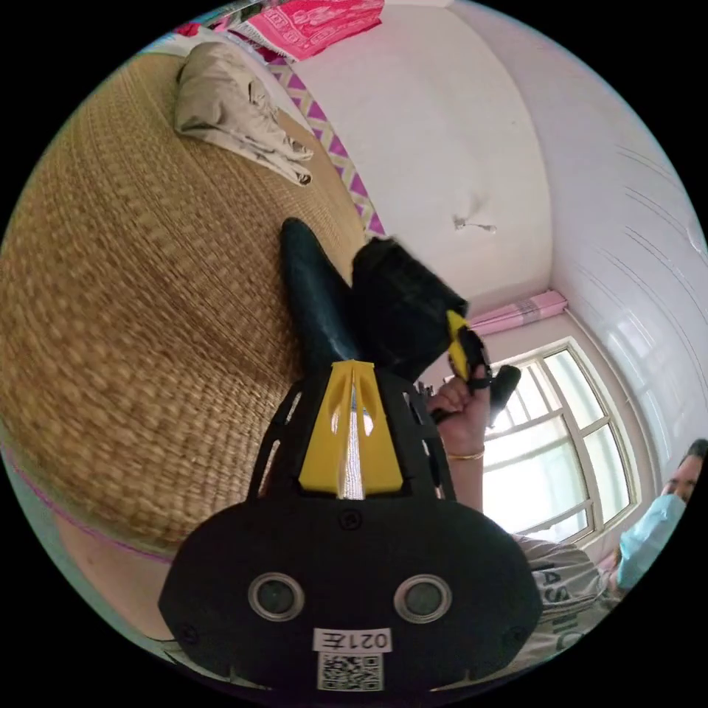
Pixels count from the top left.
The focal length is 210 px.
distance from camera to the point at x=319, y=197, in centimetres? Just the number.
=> 48
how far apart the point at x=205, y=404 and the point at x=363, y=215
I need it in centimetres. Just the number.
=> 184
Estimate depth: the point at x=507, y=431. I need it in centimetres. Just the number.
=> 152
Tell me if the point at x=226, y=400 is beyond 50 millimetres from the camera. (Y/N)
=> Y
